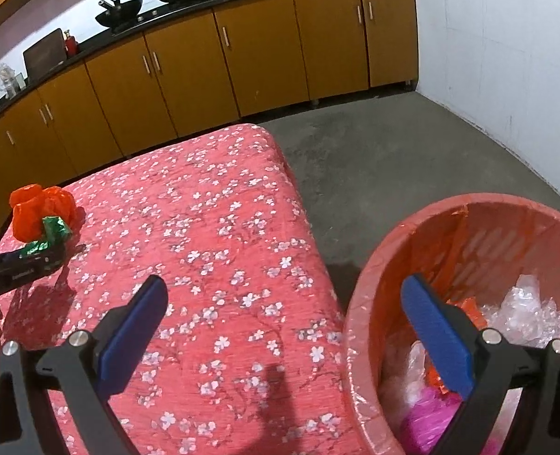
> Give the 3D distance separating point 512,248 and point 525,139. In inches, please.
43.6 in
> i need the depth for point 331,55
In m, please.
1.343 m
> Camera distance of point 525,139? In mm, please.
850 mm
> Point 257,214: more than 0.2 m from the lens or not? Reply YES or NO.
YES
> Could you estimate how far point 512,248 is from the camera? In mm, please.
226 mm
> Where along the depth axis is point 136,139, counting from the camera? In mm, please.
1461 mm
